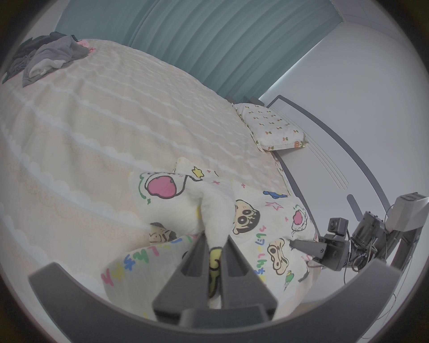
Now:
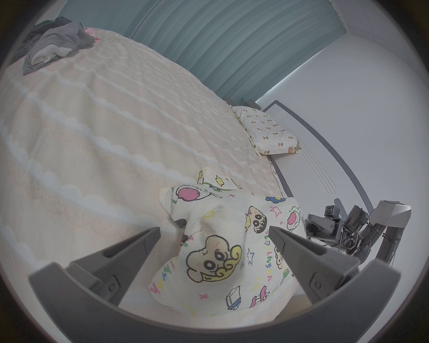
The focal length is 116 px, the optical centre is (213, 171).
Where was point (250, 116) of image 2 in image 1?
[252, 112]
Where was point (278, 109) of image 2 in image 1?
[282, 103]
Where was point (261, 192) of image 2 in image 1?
[258, 188]
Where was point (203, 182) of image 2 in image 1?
[174, 173]
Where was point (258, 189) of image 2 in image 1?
[255, 185]
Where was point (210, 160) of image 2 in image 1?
[193, 152]
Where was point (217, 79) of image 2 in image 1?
[217, 78]
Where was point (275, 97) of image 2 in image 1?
[278, 92]
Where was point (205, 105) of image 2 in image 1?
[200, 102]
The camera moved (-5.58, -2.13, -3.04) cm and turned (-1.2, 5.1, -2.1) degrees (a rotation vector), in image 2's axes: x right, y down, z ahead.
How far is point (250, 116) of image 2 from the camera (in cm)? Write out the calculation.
Match in image 1: (252, 112)
Lens distortion: too large to triangulate
Estimated depth ≈ 92.1 cm
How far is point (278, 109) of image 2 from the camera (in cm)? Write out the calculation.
Match in image 1: (282, 103)
Lens distortion: too large to triangulate
Estimated depth ≈ 104.0 cm
